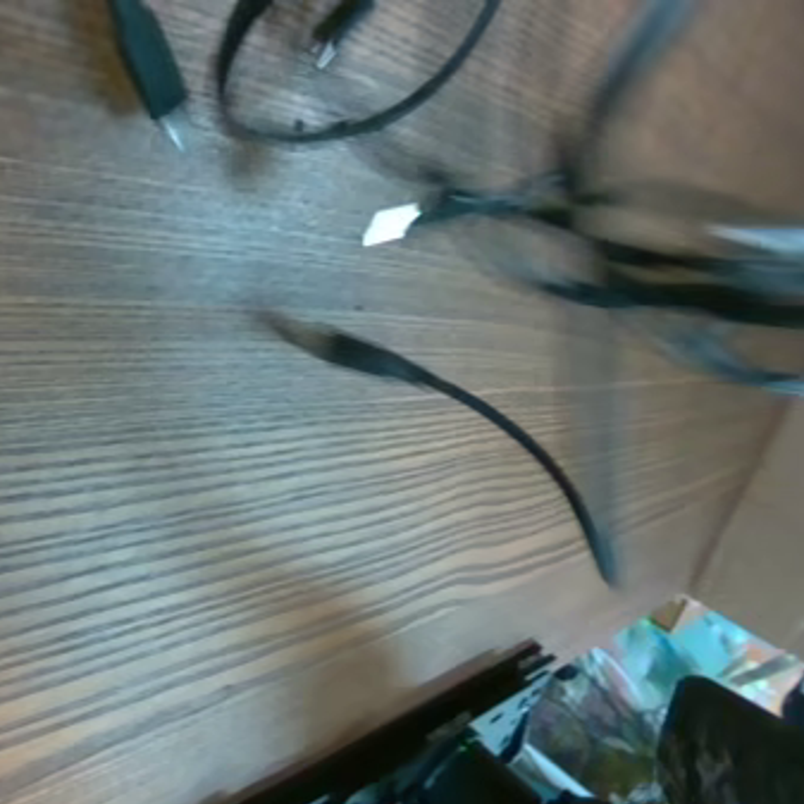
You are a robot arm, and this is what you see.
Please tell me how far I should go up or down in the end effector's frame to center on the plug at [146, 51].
Up 7.3 centimetres
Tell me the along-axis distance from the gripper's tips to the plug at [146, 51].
14.0 centimetres
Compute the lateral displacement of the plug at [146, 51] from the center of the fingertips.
Left 3.8 centimetres
